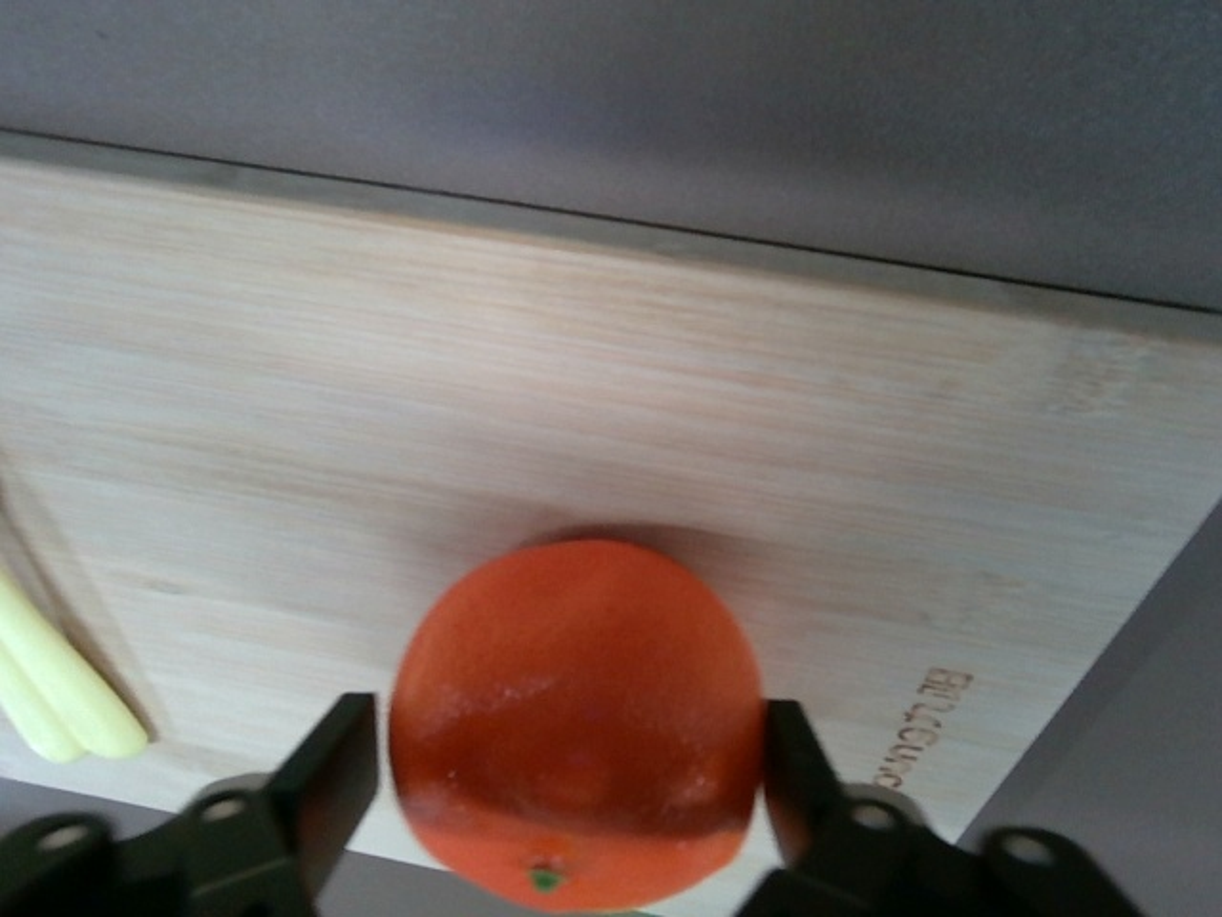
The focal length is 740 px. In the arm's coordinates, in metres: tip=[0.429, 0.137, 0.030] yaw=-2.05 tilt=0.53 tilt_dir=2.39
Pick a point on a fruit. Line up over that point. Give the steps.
Fruit: at (579, 702)
Spot straight below the gripper: (589, 665)
Offset right in the image: about 0.008 m
Offset up in the image: about 0.045 m, ignoring height (the point only appears below the landing spot because of the viewpoint)
Image right, in the arm's axes = (cos(yaw), sin(yaw)) = (cos(-2.05), sin(-2.05)) = (-0.461, -0.887)
Image up, in the arm's axes = (-sin(yaw), cos(yaw)) = (0.887, -0.461)
Move = offset right * image right + offset up * image up = 0.008 * (-0.461, -0.887) + 0.045 * (0.887, -0.461) = (0.036, -0.028) m
New position = tip + move = (0.429, 0.137) + (0.036, -0.028) = (0.465, 0.109) m
Length of the move = sqrt(0.036^2 + (-0.028)^2) = 0.046 m
Lined up before the move (within 0.02 m)? 0.046 >= 0.02, so no
